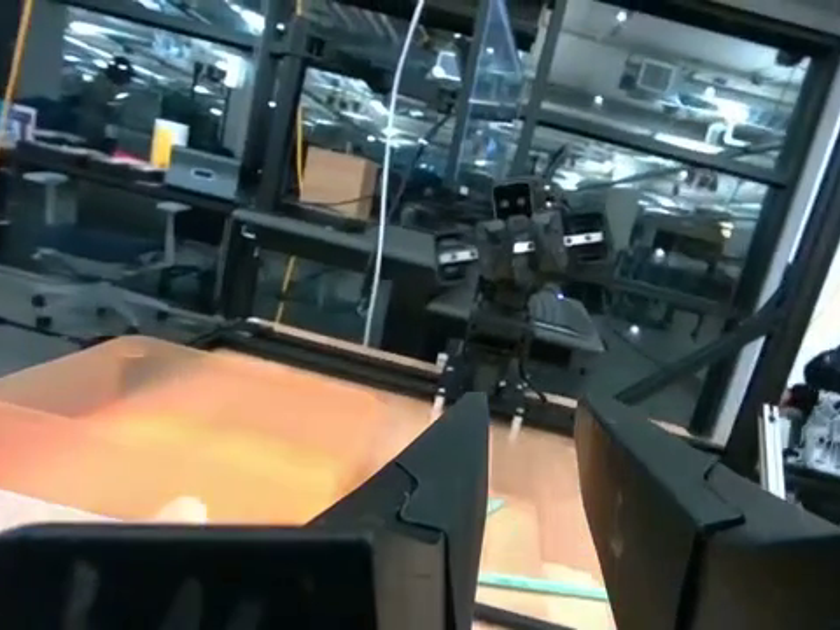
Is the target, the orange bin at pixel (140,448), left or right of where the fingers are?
left
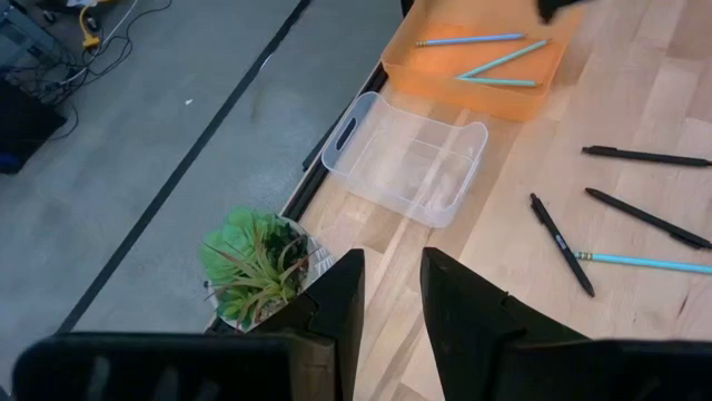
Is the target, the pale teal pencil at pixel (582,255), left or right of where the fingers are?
right
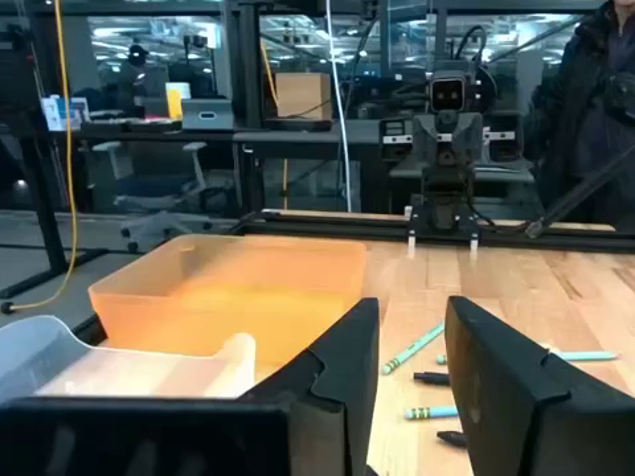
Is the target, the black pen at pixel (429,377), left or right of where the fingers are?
right
